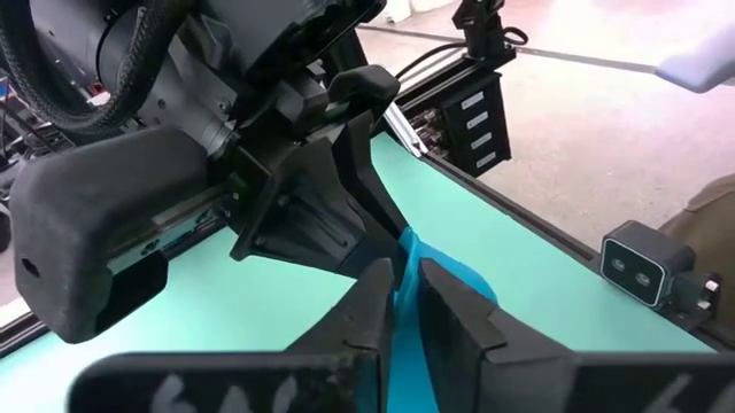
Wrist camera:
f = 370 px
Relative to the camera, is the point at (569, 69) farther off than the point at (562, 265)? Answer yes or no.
yes

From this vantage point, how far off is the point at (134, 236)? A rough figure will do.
10 centimetres

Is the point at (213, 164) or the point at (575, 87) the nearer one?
the point at (213, 164)

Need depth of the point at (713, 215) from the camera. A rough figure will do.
54 centimetres

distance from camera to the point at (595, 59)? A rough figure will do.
224 centimetres

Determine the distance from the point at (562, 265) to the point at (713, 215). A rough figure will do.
41 centimetres

